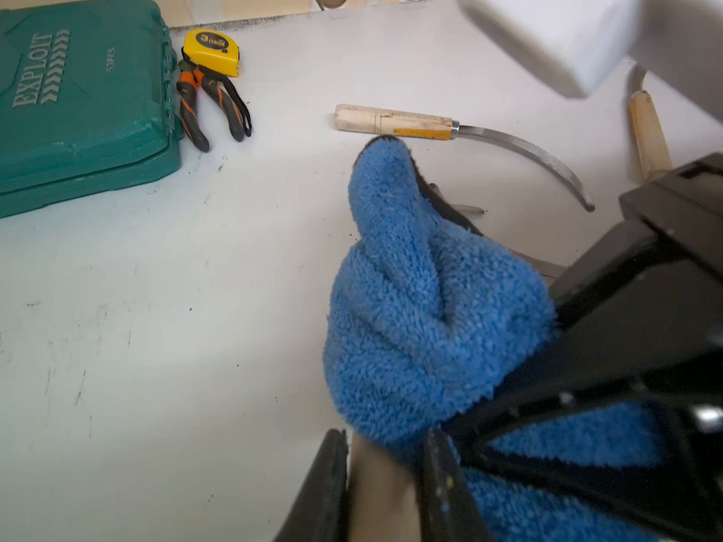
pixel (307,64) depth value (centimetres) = 41.9
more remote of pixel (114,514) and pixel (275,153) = pixel (275,153)
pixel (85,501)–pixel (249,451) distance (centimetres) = 10.2
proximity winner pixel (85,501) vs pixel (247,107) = pixel (85,501)
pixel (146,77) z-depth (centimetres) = 31.8
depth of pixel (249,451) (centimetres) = 22.1
